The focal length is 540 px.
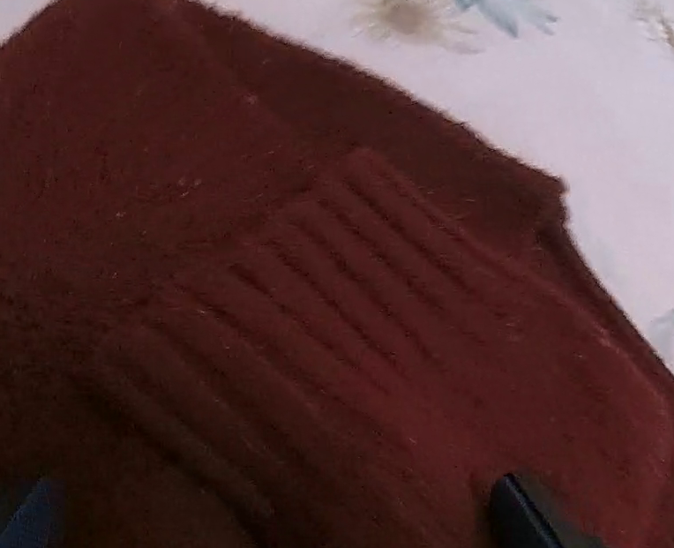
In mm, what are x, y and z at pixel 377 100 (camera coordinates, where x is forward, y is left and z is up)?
(184, -15, 61)

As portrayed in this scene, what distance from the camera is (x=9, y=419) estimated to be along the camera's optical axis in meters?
0.108

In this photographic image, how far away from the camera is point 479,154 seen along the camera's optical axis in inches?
7.43

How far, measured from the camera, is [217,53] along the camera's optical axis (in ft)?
0.562

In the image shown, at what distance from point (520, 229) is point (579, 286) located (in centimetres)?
3.5

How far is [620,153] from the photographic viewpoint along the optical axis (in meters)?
0.258

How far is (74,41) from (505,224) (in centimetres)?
16.0

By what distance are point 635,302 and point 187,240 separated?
19.1 cm

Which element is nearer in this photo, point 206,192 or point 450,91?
point 206,192

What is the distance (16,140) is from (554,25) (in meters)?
0.298

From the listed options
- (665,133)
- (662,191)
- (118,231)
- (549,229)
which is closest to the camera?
(118,231)

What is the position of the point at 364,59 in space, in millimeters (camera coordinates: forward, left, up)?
(214, -13, 89)

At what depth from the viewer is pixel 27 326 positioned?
117mm

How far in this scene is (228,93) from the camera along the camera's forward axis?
0.165m

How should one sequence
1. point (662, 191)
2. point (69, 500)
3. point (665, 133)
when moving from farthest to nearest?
point (665, 133) > point (662, 191) > point (69, 500)

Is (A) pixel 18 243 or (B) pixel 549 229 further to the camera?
(B) pixel 549 229

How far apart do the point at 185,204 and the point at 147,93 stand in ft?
0.138

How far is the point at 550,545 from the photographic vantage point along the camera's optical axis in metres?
0.091

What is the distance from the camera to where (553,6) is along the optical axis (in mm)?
304

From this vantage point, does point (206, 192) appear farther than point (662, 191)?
No

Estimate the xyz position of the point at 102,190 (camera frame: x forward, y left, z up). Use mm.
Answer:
(139, 64, 24)

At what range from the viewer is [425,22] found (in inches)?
9.48

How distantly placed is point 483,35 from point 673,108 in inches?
6.86
